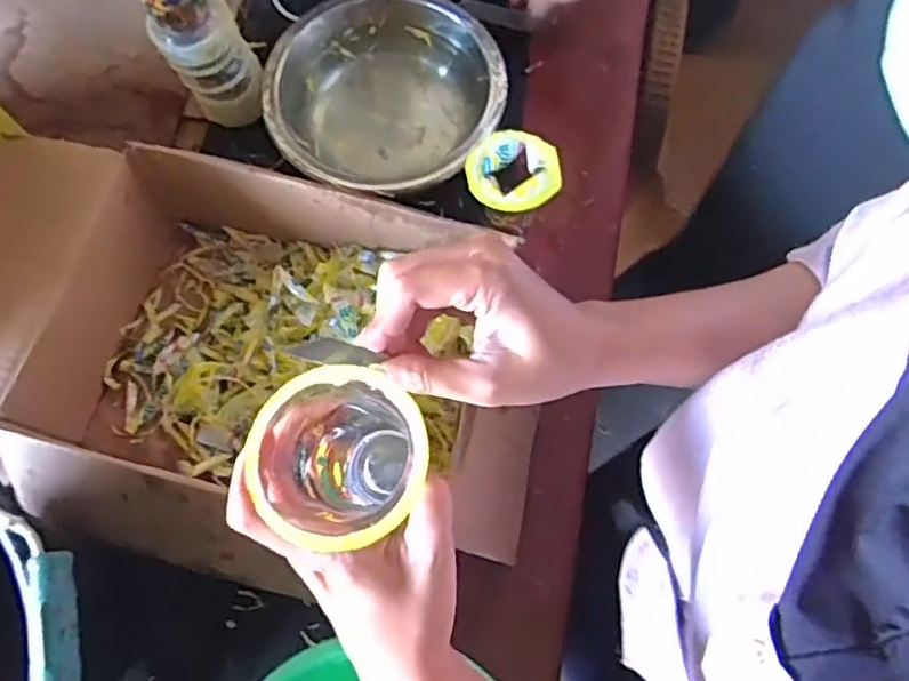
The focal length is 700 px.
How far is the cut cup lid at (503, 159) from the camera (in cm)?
58.0
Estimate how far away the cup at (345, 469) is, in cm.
33.9
